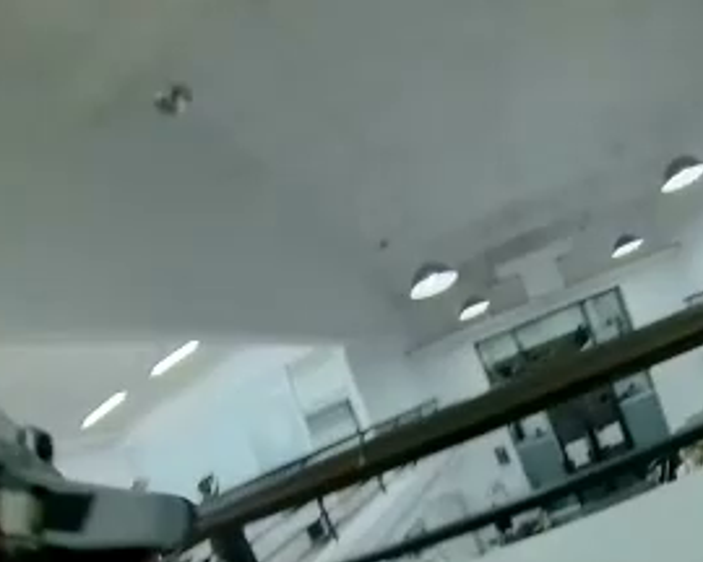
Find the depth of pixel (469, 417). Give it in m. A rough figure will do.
0.7m.

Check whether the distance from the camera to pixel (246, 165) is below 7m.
Yep.

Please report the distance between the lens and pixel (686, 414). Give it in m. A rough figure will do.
4.9m.

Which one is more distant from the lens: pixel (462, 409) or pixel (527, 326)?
Pixel (527, 326).

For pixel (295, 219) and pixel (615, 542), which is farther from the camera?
Pixel (295, 219).

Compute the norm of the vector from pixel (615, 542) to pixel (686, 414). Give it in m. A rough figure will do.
7.2m.

